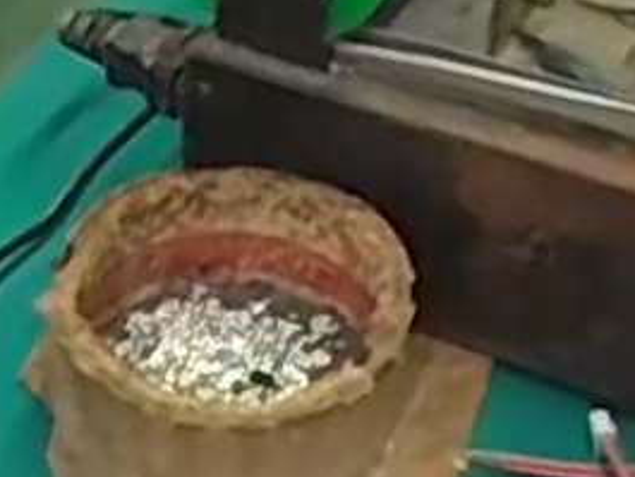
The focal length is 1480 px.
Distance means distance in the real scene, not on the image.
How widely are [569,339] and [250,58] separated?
104 mm

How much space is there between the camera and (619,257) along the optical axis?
0.346m

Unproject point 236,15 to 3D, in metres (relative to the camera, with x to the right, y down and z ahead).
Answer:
(-0.020, -0.056, 0.366)

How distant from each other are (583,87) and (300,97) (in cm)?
6.7

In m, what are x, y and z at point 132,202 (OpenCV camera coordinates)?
(-0.046, -0.009, 0.366)

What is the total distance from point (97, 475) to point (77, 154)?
14.1 centimetres

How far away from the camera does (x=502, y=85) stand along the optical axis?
0.352 meters

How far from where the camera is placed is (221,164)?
1.256ft

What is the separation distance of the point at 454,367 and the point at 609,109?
0.256 feet

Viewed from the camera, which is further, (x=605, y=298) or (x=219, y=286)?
(x=219, y=286)

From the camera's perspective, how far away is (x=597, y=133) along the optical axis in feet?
1.135

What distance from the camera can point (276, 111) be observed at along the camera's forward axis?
367mm

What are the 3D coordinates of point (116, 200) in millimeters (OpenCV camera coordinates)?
(-50, -9, 363)

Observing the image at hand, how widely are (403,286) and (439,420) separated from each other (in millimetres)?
39

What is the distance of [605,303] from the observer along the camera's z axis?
0.356 metres

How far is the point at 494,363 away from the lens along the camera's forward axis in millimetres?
379

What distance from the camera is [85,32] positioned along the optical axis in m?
0.409

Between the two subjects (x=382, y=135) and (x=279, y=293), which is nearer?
(x=382, y=135)

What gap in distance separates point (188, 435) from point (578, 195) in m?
0.104

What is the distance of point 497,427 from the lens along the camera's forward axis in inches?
14.39

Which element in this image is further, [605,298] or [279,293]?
[279,293]
